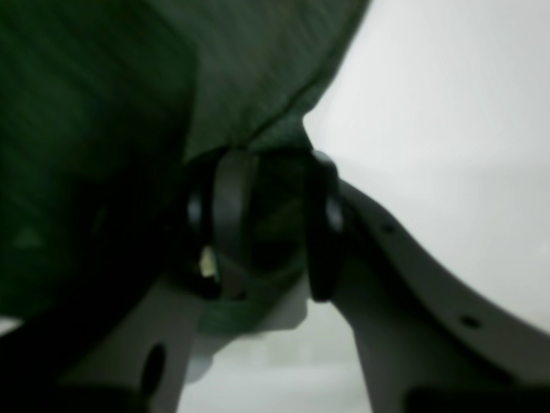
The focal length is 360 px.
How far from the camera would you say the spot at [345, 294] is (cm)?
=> I'd estimate 8.7cm.
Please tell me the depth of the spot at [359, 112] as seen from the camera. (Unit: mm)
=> Somewhere near 113mm.
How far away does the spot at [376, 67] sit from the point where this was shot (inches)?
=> Roughly 4.2in.
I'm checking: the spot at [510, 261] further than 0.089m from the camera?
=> Yep
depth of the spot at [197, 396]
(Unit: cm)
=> 16.0cm, roughly.
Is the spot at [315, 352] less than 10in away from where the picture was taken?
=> Yep
